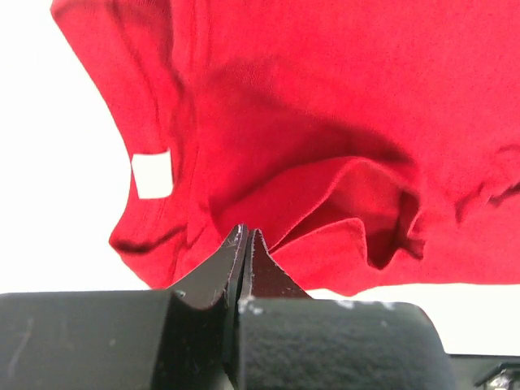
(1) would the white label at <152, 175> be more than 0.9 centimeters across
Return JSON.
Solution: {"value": true}
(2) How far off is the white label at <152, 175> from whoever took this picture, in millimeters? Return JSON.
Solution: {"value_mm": 188}
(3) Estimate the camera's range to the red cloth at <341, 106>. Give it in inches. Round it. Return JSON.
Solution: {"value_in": 7}
